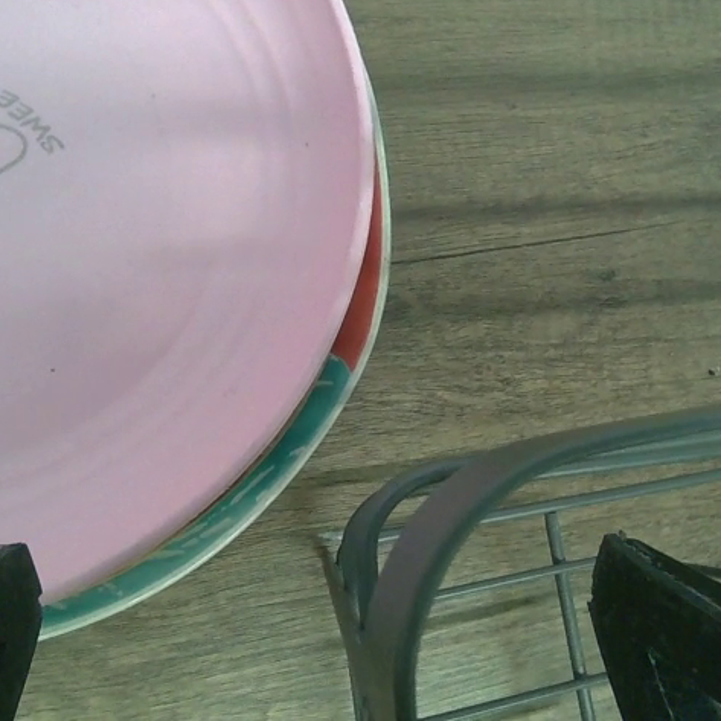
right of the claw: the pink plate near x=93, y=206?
No
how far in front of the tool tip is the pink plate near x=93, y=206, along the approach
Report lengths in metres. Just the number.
0.072
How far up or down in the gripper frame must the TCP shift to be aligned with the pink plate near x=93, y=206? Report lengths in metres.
up 0.045
